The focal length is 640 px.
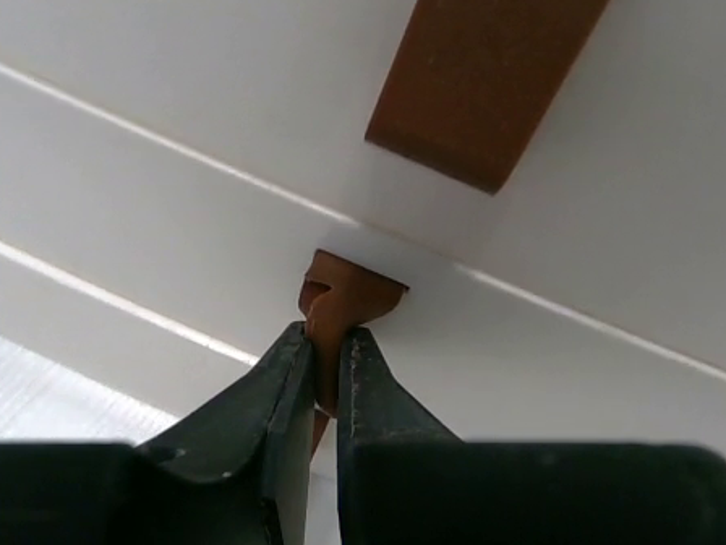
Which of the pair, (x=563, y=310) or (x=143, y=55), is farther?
(x=563, y=310)

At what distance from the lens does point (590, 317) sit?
5.07 inches

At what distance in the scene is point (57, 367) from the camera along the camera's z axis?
23.8 centimetres

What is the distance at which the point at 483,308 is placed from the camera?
13.2 centimetres

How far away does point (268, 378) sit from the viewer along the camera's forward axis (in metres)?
0.11

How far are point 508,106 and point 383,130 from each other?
1.8cm

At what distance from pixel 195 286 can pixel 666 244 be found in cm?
10.8

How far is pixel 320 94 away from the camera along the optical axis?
0.337ft

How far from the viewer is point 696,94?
0.293 ft

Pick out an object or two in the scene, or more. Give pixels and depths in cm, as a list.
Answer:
- knob (355, 287): 13.1 cm

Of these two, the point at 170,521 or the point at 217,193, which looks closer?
the point at 170,521

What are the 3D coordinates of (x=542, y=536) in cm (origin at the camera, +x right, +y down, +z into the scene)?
(0.9, 1.3, 3.1)

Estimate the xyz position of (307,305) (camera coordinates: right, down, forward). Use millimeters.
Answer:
(-12, 7, 138)

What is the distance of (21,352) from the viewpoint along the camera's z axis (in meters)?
0.24

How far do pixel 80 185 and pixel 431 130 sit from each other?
0.09 m

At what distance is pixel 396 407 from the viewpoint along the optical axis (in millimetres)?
94

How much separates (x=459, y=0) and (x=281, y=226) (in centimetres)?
6.3

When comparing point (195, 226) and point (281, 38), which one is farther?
point (195, 226)
